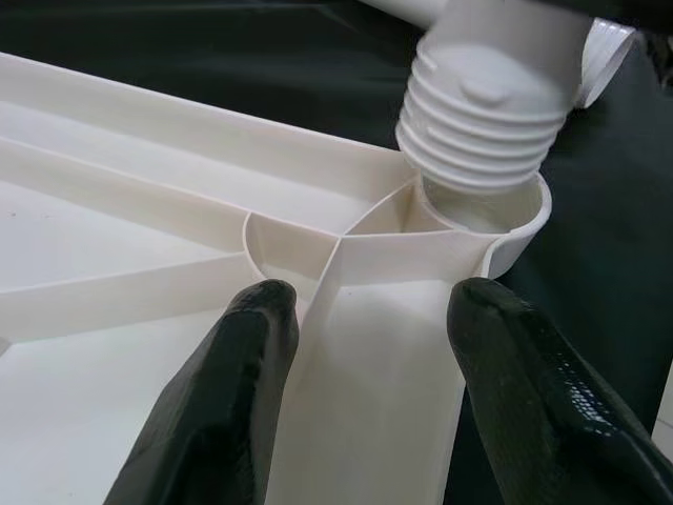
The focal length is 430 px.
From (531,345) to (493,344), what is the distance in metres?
0.010

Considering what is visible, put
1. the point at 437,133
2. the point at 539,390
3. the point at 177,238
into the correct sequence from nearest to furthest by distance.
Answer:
the point at 539,390 < the point at 437,133 < the point at 177,238

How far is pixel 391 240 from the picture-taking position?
16.6cm

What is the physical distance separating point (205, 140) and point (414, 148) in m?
0.129

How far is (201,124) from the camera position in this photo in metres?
0.227

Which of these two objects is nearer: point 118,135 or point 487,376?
point 487,376

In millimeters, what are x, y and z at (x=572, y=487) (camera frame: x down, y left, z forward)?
(31, -31, 59)

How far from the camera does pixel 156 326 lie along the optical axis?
0.169 metres

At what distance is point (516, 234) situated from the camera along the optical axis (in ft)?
0.535

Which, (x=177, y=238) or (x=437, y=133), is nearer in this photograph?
(x=437, y=133)

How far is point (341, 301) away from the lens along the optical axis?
0.173 meters

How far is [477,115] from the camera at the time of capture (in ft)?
0.398

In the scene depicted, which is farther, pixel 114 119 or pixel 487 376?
pixel 114 119

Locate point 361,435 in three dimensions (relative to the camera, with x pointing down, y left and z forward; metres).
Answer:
(0.060, -0.007, 0.143)

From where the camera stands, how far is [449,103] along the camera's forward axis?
124mm

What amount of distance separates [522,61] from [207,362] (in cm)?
10.6

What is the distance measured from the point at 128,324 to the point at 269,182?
98mm

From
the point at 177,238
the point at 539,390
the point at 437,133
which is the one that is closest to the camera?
the point at 539,390

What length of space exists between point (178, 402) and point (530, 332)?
0.056 meters

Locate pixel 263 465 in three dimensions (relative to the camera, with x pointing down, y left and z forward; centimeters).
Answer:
(3.4, 1.2, 6.9)

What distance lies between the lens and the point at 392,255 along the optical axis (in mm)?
170

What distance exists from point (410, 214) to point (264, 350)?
128mm

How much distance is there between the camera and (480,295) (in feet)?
0.285
